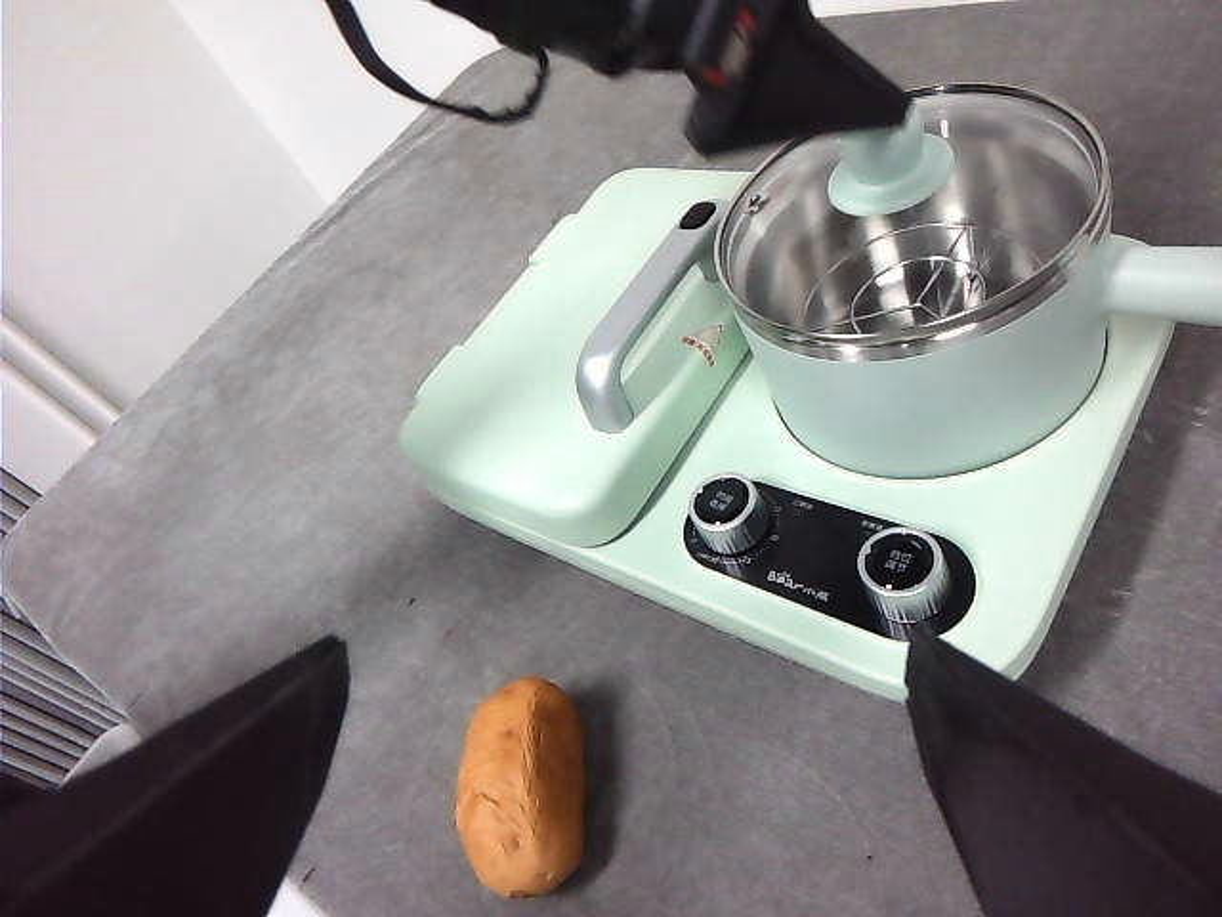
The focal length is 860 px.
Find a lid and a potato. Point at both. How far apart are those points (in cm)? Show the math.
Lid: at (905, 239), depth ≈ 38.5 cm
Potato: at (520, 816), depth ≈ 37.5 cm
Difference in the image plane ≈ 30.5 cm
Depth difference = 38.5 − 37.5 = 1.0 cm
Straight-line distance = √(difference in the image plane² + depth difference²) = √(30.5² + 1.0²) = 30.5 cm
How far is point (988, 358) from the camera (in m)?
0.326
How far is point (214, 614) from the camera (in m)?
0.607
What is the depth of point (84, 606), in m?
0.675
